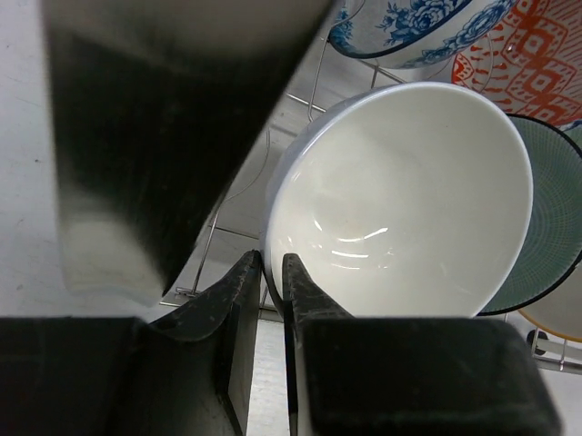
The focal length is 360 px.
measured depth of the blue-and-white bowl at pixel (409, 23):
0.201 m
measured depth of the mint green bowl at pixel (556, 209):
0.162 m
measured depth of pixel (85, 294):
0.203 m
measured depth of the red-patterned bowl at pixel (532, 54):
0.258 m
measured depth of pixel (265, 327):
0.244 m
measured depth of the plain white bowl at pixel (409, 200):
0.171 m
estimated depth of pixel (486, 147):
0.144 m
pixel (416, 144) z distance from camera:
0.154 m
